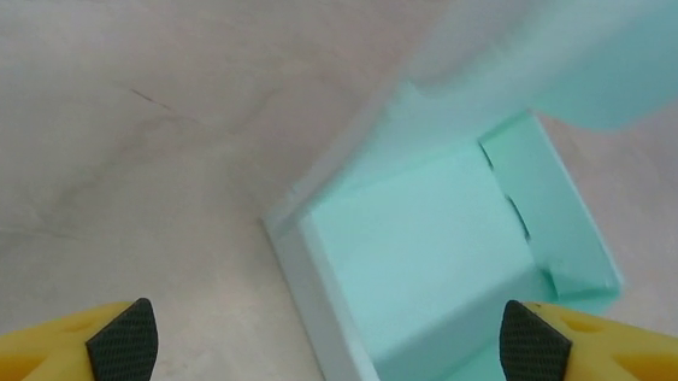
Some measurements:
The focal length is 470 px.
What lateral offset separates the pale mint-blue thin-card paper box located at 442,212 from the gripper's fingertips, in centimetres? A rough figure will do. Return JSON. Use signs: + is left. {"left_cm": -6}
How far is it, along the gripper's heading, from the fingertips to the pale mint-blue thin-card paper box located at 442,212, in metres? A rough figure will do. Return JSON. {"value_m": 0.15}
